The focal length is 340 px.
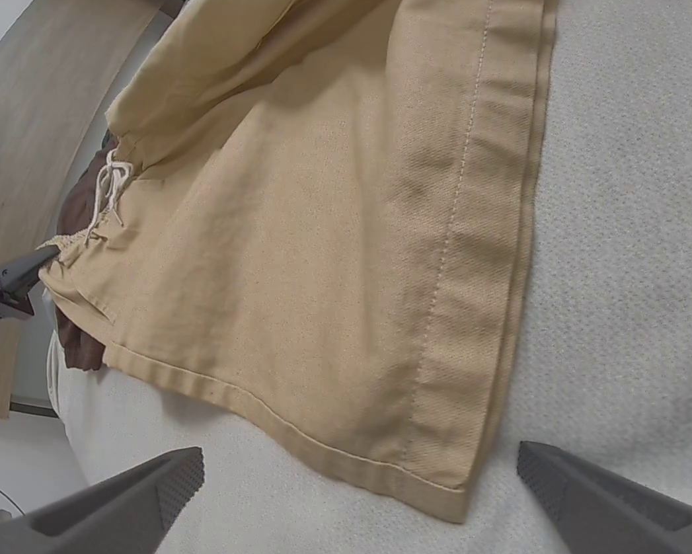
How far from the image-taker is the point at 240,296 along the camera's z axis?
6.29 inches

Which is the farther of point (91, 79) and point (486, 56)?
point (91, 79)

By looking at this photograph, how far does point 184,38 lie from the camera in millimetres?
169

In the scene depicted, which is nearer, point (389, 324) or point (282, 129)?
point (389, 324)

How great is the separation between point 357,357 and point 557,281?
6.1 centimetres

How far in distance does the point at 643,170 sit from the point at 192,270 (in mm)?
178

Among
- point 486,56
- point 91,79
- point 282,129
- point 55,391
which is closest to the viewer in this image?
point 486,56

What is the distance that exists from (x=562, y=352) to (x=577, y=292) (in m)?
0.01

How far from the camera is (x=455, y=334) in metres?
0.09

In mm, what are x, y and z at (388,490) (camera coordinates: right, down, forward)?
(12, 61, 88)

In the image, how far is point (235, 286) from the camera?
0.16m

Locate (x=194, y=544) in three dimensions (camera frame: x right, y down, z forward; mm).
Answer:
(-80, 139, 142)

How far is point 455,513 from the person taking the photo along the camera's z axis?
2.88 inches

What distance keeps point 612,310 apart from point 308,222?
0.383 ft

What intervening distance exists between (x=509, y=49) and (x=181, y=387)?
19.1 cm

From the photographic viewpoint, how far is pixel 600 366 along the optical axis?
63mm

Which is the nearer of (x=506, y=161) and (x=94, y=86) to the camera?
(x=506, y=161)

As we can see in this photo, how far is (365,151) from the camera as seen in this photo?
133 mm

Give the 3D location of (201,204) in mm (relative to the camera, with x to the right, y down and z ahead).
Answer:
(-76, -38, 170)

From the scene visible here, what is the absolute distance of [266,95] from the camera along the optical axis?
0.19m

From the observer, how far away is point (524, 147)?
89 mm

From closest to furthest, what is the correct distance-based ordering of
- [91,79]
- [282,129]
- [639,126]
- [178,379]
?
[639,126] < [178,379] < [282,129] < [91,79]
